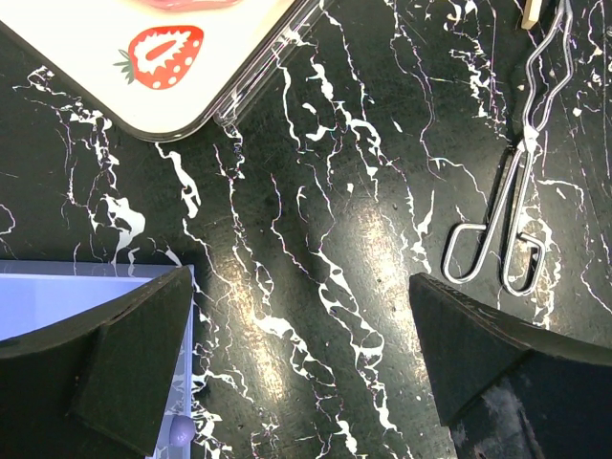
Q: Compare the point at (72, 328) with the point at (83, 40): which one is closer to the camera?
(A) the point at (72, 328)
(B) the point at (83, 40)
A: (A)
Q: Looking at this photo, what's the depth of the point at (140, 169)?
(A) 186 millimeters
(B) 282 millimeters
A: (B)
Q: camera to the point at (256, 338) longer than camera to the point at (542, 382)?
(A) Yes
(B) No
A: (A)
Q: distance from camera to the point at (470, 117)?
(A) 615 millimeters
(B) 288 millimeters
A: (B)
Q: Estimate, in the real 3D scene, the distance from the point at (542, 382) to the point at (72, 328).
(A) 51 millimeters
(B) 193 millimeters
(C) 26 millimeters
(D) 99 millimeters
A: (D)
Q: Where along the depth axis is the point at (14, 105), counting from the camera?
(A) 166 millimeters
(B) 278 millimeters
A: (B)
